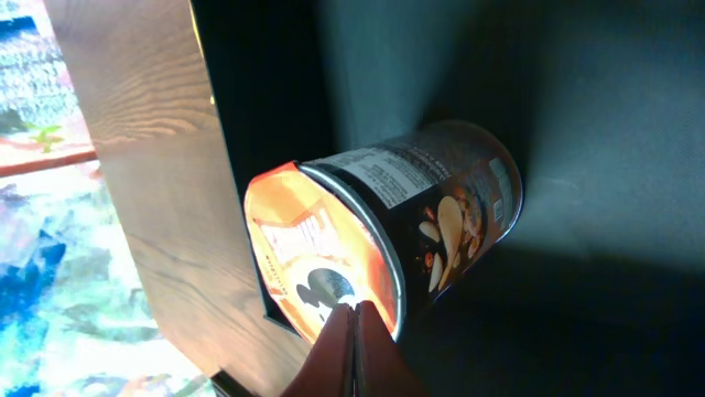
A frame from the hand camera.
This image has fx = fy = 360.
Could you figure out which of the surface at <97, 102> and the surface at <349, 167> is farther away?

surface at <97, 102>

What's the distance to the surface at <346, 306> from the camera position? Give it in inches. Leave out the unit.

3.5

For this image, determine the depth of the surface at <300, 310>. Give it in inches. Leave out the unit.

5.0

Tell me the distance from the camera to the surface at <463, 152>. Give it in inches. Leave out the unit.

5.7

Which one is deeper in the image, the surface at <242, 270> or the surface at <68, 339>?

surface at <68, 339>

